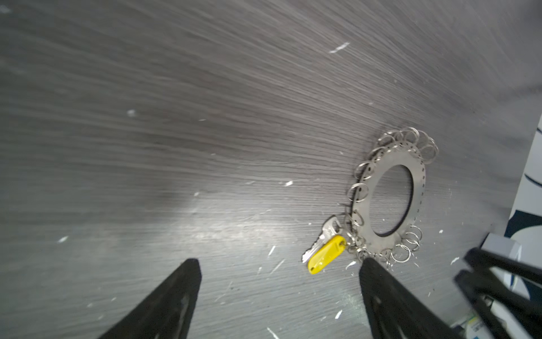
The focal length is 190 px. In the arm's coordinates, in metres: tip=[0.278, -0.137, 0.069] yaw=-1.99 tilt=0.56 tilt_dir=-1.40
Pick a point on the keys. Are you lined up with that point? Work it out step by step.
Keys: pixel (325, 253)
Going straight down, the gripper lands at: (240, 220)
Error right in the picture ≈ 0.085 m
Error up in the picture ≈ -0.052 m
Picture right, in the arm's axes = (cos(yaw), sin(yaw)) = (cos(-1.99), sin(-1.99)) = (-0.407, -0.913)
Picture up, in the arm's axes = (-sin(yaw), cos(yaw)) = (0.913, -0.407)
Move = error right × picture right + error up × picture up = 0.085 × (-0.407, -0.913) + (-0.052) × (0.913, -0.407) = (-0.082, -0.056) m
New position = tip + move = (0.278, -0.137) + (-0.082, -0.056) = (0.196, -0.193) m
Distance to move = √((-0.082)² + (-0.056)²) = 0.099 m
Lined up (within 0.02 m)? 0.099 ≥ 0.02, so no
